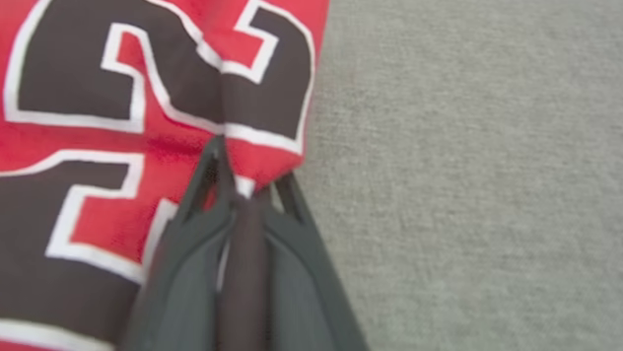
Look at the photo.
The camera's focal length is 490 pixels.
<question>For this image, determine the depth of pixel <465, 32>. Measure in cm. No need to be exact.</question>
<answer>19</answer>
<question>Verify: pixel <472, 150> has smaller depth from the camera than pixel <564, 5>.</question>
<answer>yes</answer>
<question>distance camera pixel <461, 283>
Measure in cm. No need to be exact.</question>
<answer>13</answer>
